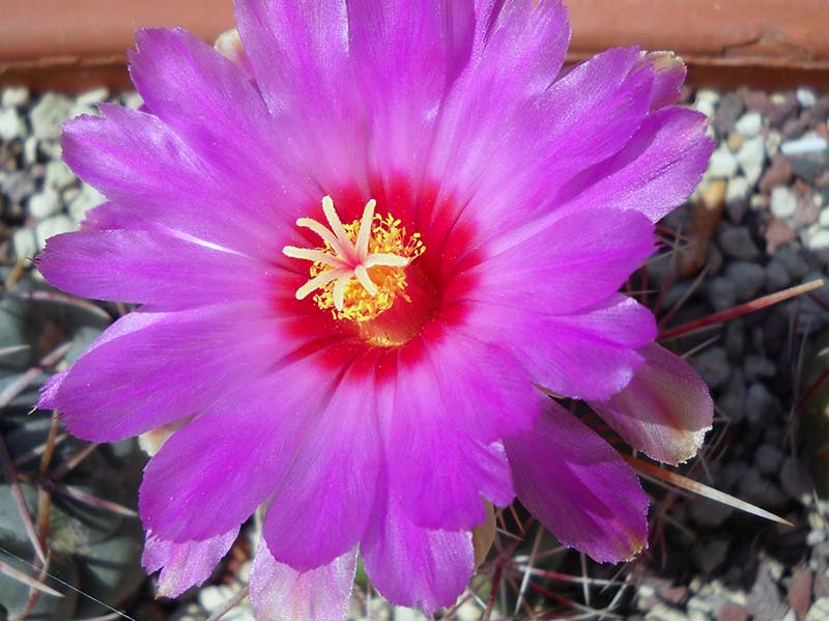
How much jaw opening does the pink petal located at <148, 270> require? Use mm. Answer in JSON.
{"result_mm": 7}
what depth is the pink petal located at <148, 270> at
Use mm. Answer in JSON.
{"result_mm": 144}
